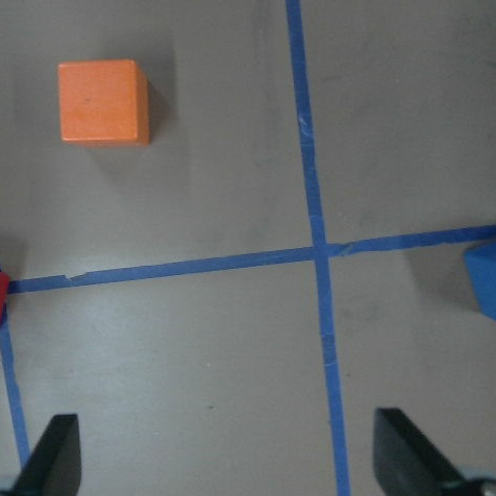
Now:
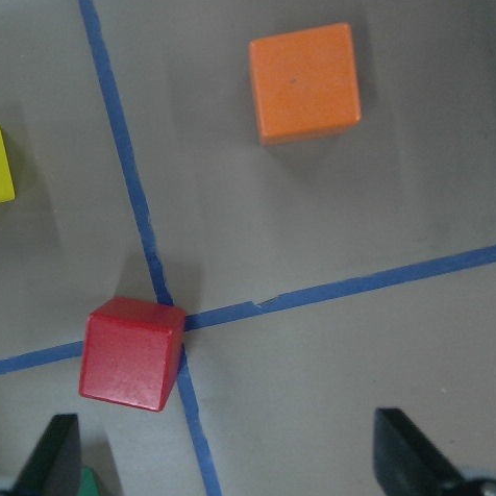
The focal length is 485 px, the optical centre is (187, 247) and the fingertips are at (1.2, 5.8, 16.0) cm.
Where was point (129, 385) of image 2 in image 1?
out of view
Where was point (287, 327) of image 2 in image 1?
[91, 299]
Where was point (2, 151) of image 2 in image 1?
out of view
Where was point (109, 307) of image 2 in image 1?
out of view
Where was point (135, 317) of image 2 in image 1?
out of view
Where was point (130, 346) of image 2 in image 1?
out of view
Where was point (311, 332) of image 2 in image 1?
[109, 306]
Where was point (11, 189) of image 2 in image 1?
out of view
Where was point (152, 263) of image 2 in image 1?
out of view
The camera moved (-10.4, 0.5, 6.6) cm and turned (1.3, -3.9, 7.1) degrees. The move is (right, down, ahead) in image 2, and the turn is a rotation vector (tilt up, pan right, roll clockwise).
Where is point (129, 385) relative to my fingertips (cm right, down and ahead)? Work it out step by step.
In image 1: out of view, so can't triangulate
Depth by eye ≈ 26.8 cm
Right of the camera = (x − centre x) × depth ÷ focal length = (129 − 187) × 26.8 ÷ 485 = -3.2 cm
Down from the camera = (y − centre y) × depth ÷ focal length = (385 − 247) × 26.8 ÷ 485 = 7.6 cm
From the fingertips = (right, down, depth) − fingertips = (-3.2, 7.6, 26.8) − (1.2, 5.8, 16.0) = (-4.4, 1.8, 10.8) cm
Between the fingers? no
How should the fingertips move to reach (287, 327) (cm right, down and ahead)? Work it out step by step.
In image 1: (91, 299)
Lens distortion: small
Corrected for the turn = (91, 299) rotated by (-1.3, 3.9, -7.1) degrees = (132, 319)
Parallax in x = 132 − 287 = -155 px
Pixels from centre = 132 − 187 = -55 px
Depth = (focal length × move right − pixels from centre × move ahead) ÷ parallax = (485 × (-10.4) − (-55) × 6.6) ÷ (-155) = (-5044 − (-363)) ÷ (-155) = -4681 ÷ (-155) = 30.2 cm
Right of the camera = (x − centre x) × depth ÷ focal length = (287 − 187) × 30.2 ÷ 485 = 6.2 cm
Down from the camera = (y − centre y) × depth ÷ focal length = (327 − 247) × 30.2 ÷ 485 = 5.0 cm
From the fingertips = (right, down, depth) − fingertips = (6.2, 5.0, 30.2) − (1.2, 5.8, 16.0) = (5.0, -0.8, 14.2) cm
Between the fingers? no
